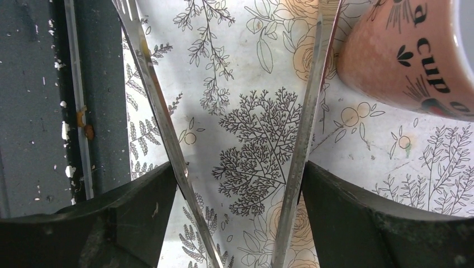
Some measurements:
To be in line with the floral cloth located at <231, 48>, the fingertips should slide 0.4 cm left.
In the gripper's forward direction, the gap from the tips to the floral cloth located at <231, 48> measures 5.1 cm.
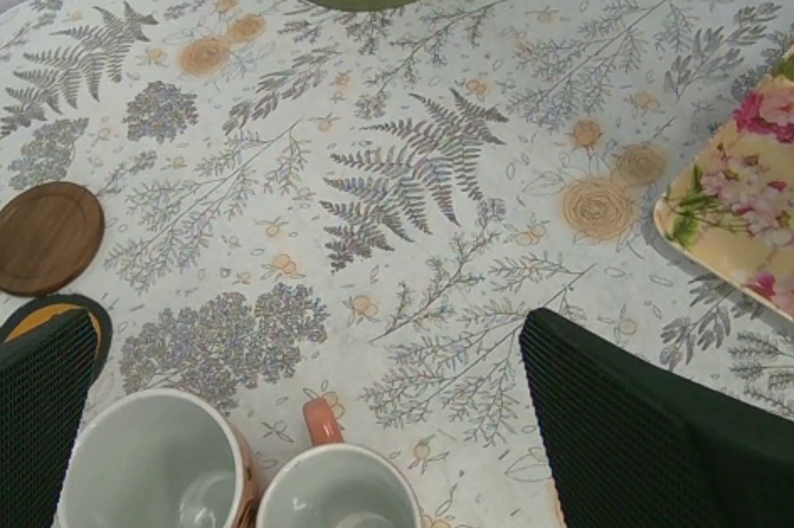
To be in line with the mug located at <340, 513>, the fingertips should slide 1.1 cm right.
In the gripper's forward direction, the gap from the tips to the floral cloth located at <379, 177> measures 25.0 cm.
